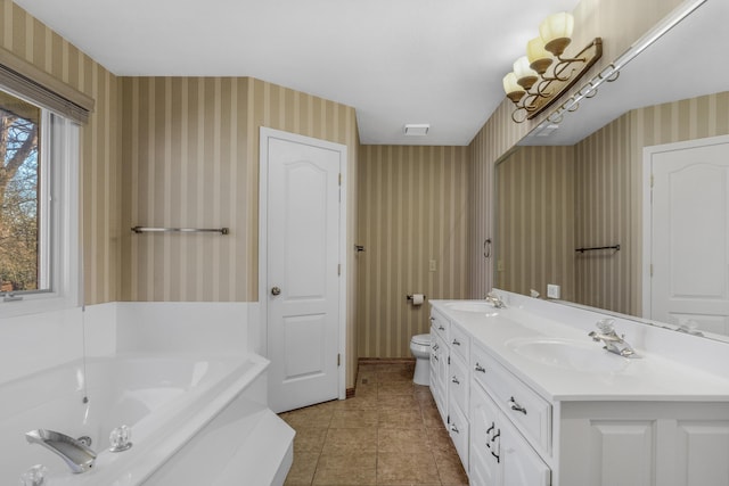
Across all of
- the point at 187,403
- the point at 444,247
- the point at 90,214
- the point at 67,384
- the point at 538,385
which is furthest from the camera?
the point at 444,247

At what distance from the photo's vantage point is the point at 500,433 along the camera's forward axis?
4.35 feet

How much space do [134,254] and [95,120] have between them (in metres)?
0.87

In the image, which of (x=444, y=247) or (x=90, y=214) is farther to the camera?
(x=444, y=247)

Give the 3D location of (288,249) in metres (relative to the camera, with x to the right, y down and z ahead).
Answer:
(-0.55, 0.05, 2.62)

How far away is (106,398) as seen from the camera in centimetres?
197

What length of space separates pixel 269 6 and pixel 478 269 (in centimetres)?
266

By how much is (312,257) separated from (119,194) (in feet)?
4.48

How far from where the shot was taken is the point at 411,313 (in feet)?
12.5

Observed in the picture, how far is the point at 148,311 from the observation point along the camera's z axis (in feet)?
7.93

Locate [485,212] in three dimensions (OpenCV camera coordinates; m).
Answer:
(1.08, -0.27, 3.20)

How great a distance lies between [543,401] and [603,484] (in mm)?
238

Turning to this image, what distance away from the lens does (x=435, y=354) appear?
269 centimetres

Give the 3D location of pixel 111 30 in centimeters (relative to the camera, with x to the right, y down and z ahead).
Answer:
(-136, -114, 193)

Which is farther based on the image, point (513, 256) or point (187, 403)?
point (513, 256)

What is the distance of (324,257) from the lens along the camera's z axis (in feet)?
9.09

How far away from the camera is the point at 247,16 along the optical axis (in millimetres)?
1812

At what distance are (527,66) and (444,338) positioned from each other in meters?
1.67

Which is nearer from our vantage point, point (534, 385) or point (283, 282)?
point (534, 385)

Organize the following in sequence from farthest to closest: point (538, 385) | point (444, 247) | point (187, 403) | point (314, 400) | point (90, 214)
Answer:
point (444, 247), point (314, 400), point (90, 214), point (187, 403), point (538, 385)

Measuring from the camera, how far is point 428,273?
3824 millimetres

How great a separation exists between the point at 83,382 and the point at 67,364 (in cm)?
13

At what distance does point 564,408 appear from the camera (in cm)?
95
